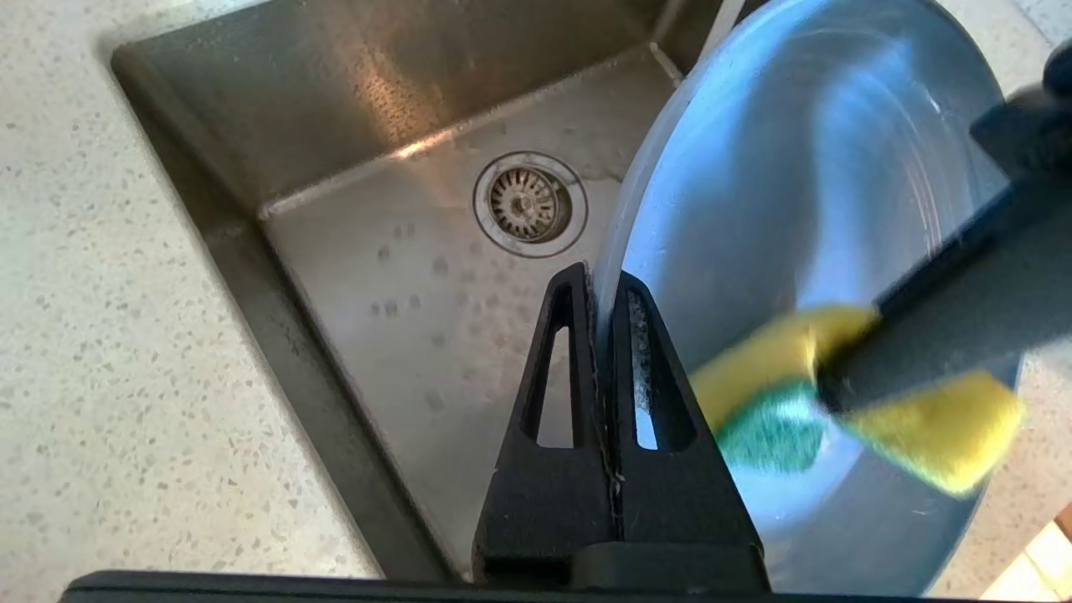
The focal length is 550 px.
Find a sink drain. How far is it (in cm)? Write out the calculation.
Pixel: (530, 203)
Edges: (474, 204), (586, 204)
Apparent size = 586 - 474 = 112 px
Physical size ~ 11.3 cm
Distance from the camera = focal length * physical size / apparent size = 550 * 11.3 / 112 = 55.5 cm
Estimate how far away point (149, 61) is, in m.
0.307
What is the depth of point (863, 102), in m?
0.187
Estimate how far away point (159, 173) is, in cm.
26.7
